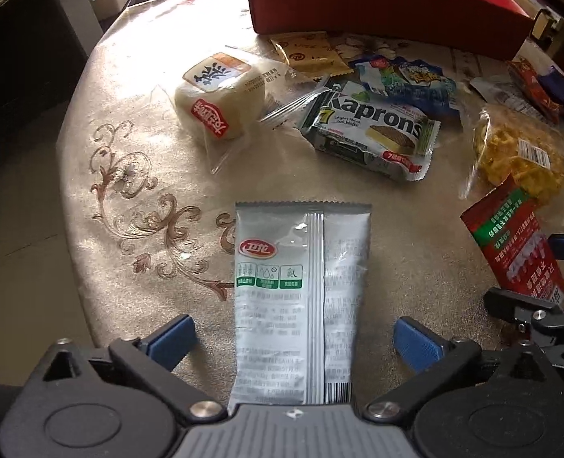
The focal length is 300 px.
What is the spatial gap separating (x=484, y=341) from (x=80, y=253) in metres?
0.246

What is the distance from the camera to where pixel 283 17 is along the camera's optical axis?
21.4cm

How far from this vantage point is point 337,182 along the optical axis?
6.74 inches

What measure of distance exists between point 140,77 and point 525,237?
30.8cm

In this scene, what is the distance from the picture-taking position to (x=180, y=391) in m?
0.065

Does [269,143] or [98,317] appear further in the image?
[269,143]

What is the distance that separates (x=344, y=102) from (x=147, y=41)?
22.1 centimetres

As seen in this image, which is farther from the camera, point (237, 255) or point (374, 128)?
point (374, 128)

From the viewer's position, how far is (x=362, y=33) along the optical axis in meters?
0.227

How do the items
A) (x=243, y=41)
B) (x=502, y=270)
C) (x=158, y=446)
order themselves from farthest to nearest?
1. (x=243, y=41)
2. (x=502, y=270)
3. (x=158, y=446)

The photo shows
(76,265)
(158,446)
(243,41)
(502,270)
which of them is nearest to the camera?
(158,446)

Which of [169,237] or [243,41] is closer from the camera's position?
[169,237]

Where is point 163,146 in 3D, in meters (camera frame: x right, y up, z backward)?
(-0.079, 0.056, -0.187)

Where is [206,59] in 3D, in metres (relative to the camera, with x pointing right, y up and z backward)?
(-0.047, 0.104, -0.161)

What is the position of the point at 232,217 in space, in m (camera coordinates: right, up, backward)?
(-0.027, 0.007, -0.165)

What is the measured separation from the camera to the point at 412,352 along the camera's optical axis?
0.356ft

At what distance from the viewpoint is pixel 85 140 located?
197 millimetres

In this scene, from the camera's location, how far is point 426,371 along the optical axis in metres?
0.070

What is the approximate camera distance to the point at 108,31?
0.870 ft

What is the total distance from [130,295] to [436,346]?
0.150m

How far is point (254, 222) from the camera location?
6.07 inches

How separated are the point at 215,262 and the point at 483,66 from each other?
0.986ft

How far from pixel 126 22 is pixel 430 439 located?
428 mm
